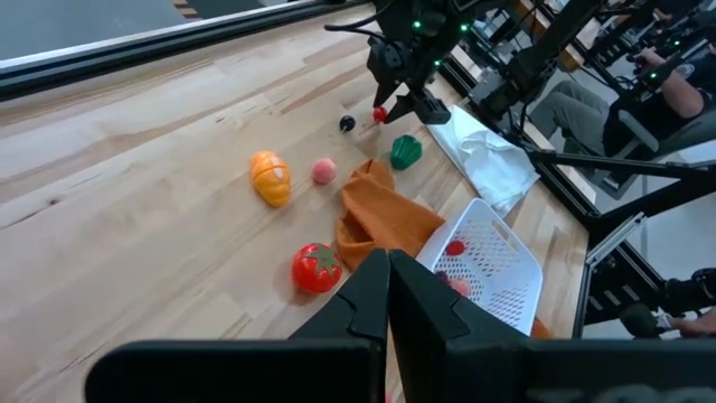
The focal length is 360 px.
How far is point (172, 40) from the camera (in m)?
0.46
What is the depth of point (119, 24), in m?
1.45
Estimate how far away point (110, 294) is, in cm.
31.2
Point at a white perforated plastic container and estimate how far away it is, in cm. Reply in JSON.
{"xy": [498, 266], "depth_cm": 54.2}
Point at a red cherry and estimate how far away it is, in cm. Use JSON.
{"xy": [459, 245], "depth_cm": 54.0}
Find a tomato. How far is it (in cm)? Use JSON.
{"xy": [317, 268], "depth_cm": 37.4}
